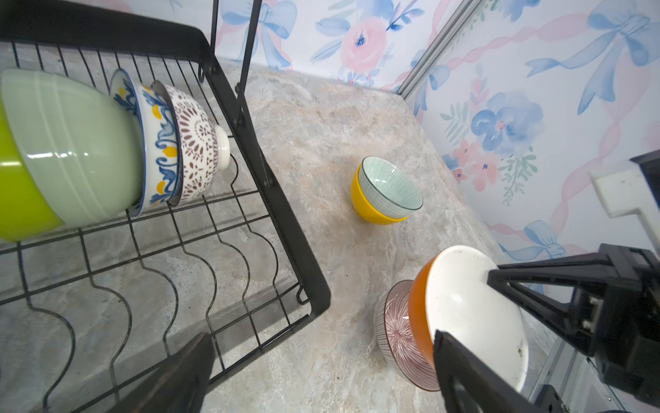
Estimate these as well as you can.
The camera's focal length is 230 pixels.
For the yellow bowl at (x=367, y=212) to reach the location of the dish rack at (x=99, y=287), what distances along the camera's left/right, up/down and forward/back are needed? I need it in inches. Answer: left 10.4, then down 2.4, then back 5.6
left or right: which way does the yellow bowl at (x=367, y=212) go to reach the pale green bowl at (x=76, y=135)? Answer: left
With the gripper camera fixed, should the blue-and-yellow patterned bowl at (x=138, y=99) be shifted right or left to centre it horizontally? Answer: right
Which way, up or down in the image, would the yellow bowl at (x=367, y=212) have to slide to end up at the pale green bowl at (x=76, y=135)? Answer: up
With respect to the pale green bowl at (x=76, y=135), where is the yellow bowl at (x=367, y=212) in depth from the camera: farther or closer? Answer: farther
When the yellow bowl at (x=367, y=212) is moved over to the blue-and-yellow patterned bowl at (x=138, y=99), does it end up farther from the camera or closer to it? Answer: closer
The blue-and-yellow patterned bowl at (x=138, y=99) won't move. To reach it, does the dish rack at (x=99, y=287) go up or down in the image? Answer: up
